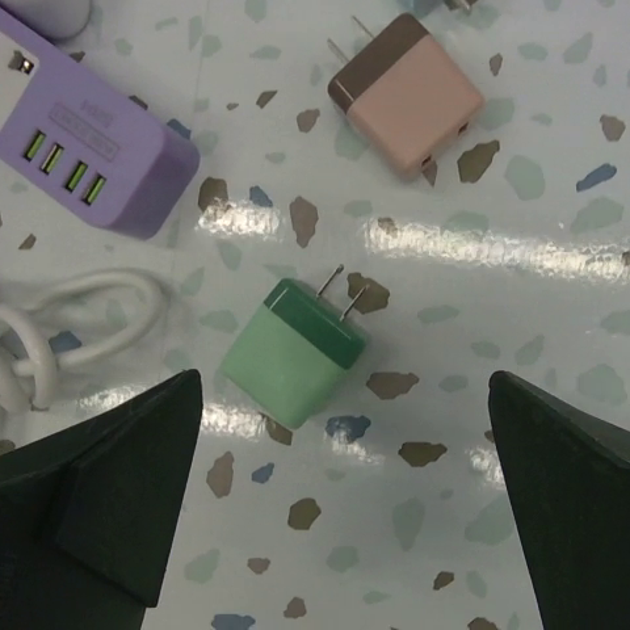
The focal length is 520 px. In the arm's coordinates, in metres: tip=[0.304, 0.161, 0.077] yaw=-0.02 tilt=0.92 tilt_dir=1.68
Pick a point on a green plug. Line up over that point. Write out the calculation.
Green plug: pixel (297, 348)
Going straight down, the gripper lands at: (371, 370)
Error right in the picture: about -0.026 m
Error up in the picture: about 0.009 m
Picture right, in the arm's axes = (cos(yaw), sin(yaw)) = (cos(-0.02), sin(-0.02)) = (1.000, -0.020)
Picture up, in the arm's axes = (-sin(yaw), cos(yaw)) = (0.020, 1.000)
Move = error right * picture right + error up * picture up = -0.026 * (1.000, -0.020) + 0.009 * (0.020, 1.000) = (-0.026, 0.010) m
New position = tip + move = (0.304, 0.161) + (-0.026, 0.010) = (0.278, 0.171) m
Length of the move = sqrt((-0.026)^2 + 0.010^2) = 0.028 m
Lined up before the move (within 0.02 m)? 0.028 >= 0.02, so no
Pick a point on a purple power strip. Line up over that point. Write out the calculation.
Purple power strip: pixel (50, 118)
Going straight down, the gripper lands at: (371, 370)
Error right in the picture: about -0.121 m
Error up in the picture: about 0.098 m
Picture right, in the arm's axes = (cos(yaw), sin(yaw)) = (cos(-0.02), sin(-0.02)) = (1.000, -0.020)
Picture up, in the arm's axes = (-sin(yaw), cos(yaw)) = (0.020, 1.000)
Move = error right * picture right + error up * picture up = -0.121 * (1.000, -0.020) + 0.098 * (0.020, 1.000) = (-0.119, 0.100) m
New position = tip + move = (0.304, 0.161) + (-0.119, 0.100) = (0.185, 0.261) m
Length of the move = sqrt((-0.119)^2 + 0.100^2) = 0.155 m
Lined up before the move (within 0.02 m)? 0.155 >= 0.02, so no
